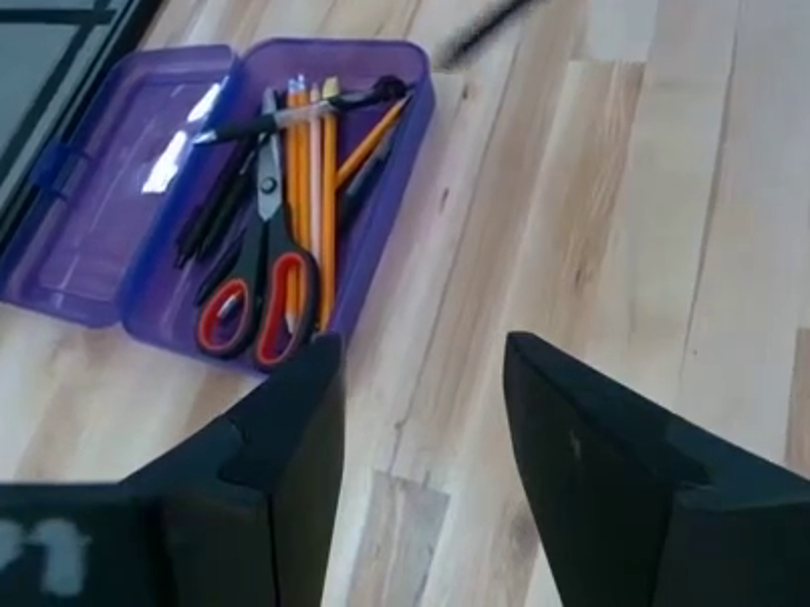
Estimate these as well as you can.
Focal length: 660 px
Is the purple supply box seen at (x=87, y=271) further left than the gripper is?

Yes

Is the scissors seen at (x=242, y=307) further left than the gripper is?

Yes

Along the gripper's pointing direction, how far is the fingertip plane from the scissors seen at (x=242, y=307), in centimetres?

Approx. 25.0 cm

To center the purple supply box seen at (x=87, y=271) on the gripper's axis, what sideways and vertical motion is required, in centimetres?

Left by 20.5 cm, down by 11.0 cm

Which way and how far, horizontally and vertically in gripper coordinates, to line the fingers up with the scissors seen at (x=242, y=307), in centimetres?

Left by 8.6 cm, down by 10.6 cm

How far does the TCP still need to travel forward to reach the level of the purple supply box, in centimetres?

Approx. 31.7 cm

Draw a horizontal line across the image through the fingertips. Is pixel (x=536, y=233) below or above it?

Above

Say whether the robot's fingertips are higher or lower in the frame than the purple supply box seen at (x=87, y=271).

Lower

